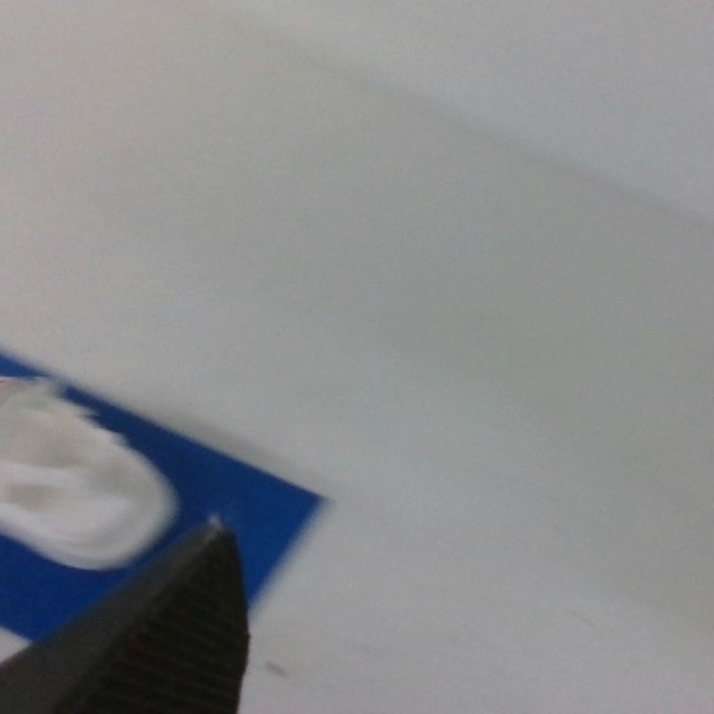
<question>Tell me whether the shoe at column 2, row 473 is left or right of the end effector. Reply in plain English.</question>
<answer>Left, as far as I can tell.</answer>
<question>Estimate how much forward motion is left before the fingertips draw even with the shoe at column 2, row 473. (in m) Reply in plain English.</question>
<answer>About 0.183 metres.</answer>
